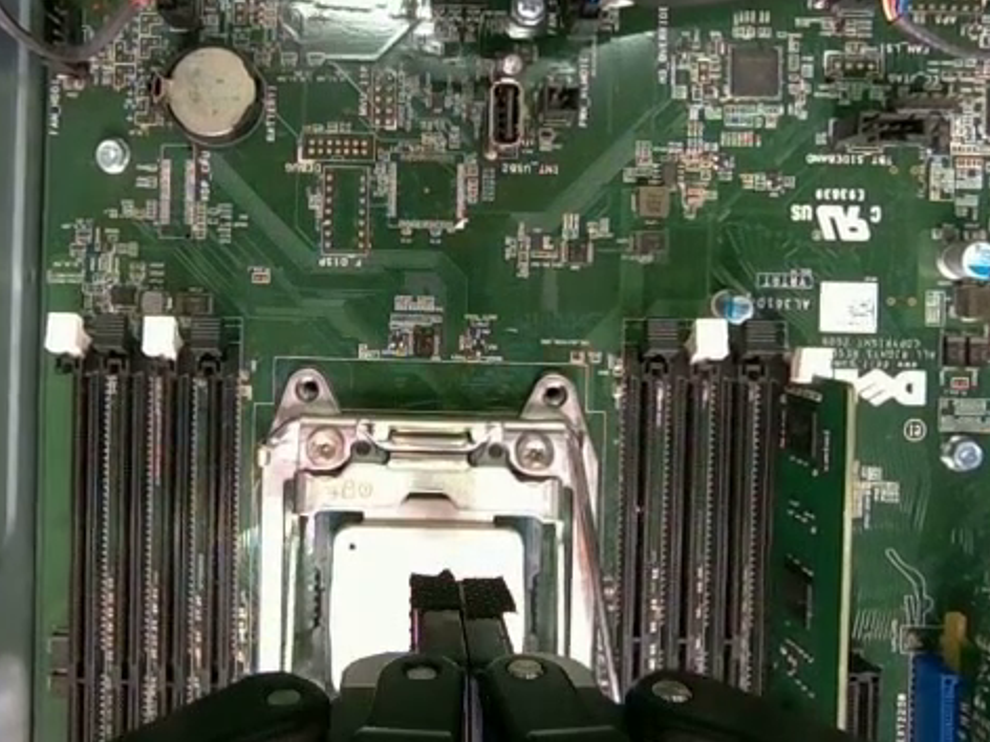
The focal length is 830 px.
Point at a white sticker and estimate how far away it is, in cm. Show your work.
Pixel: (850, 307)
Edges: (821, 308), (877, 308)
Apparent size = 877 − 821 = 56 px
True size ≈ 1.3 cm
Distance from the camera = focal length × true size ÷ apparent size = 830 × 1.3 ÷ 56 = 19.3 cm
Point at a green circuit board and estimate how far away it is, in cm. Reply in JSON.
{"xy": [389, 246], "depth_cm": 18.9}
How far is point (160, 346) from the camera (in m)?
0.17
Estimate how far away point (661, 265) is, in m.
0.19
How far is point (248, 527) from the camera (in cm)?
18.8
